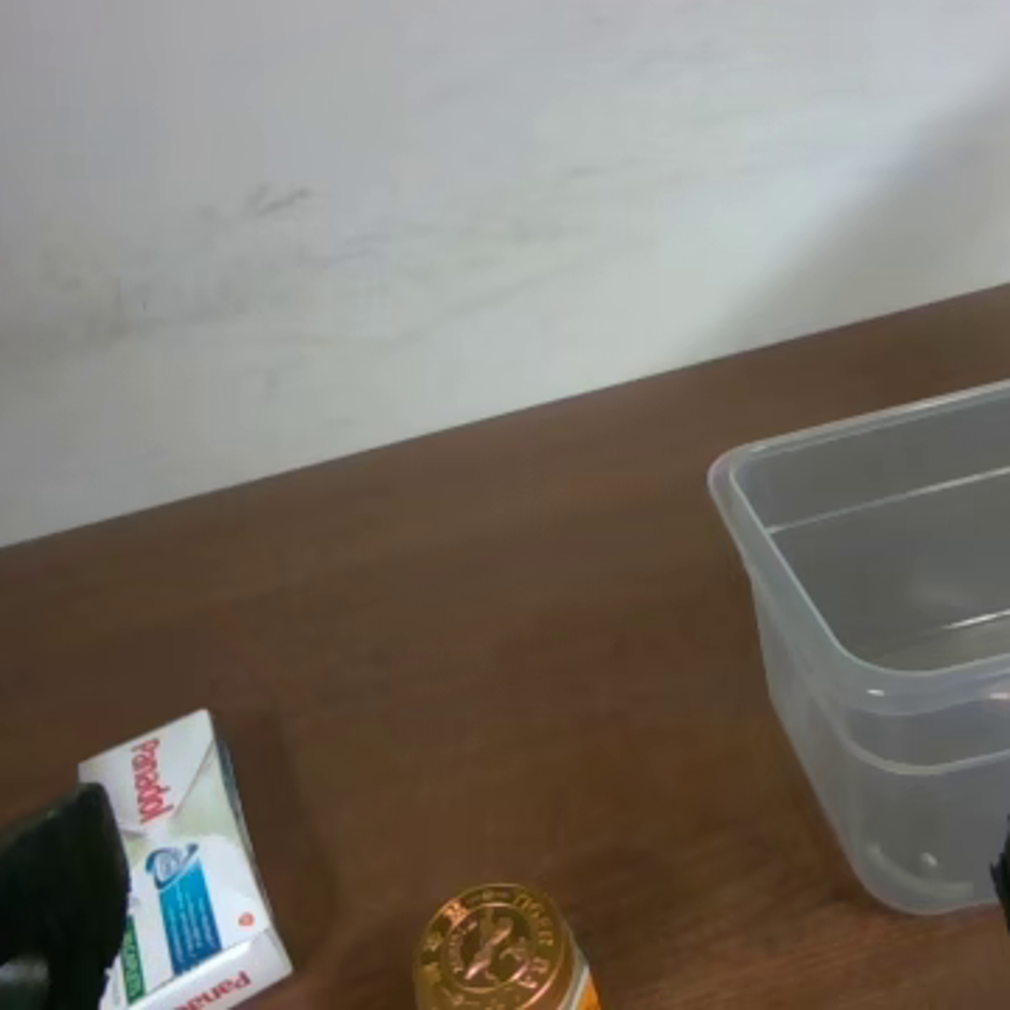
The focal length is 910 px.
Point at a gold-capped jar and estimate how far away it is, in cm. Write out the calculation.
Pixel: (497, 958)
Endpoints: (419, 946), (576, 946)
Apparent span = 576 - 419 = 157 px
True span ≈ 3.9 cm
Depth = focal length * true span / apparent span = 910 * 3.9 / 157 = 22.6 cm
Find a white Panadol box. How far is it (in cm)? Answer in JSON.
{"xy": [206, 958], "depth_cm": 26.5}
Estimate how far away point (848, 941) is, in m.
0.257
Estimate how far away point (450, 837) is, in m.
0.320
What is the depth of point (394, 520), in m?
0.533
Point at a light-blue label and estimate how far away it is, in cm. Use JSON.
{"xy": [172, 865], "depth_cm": 29.3}
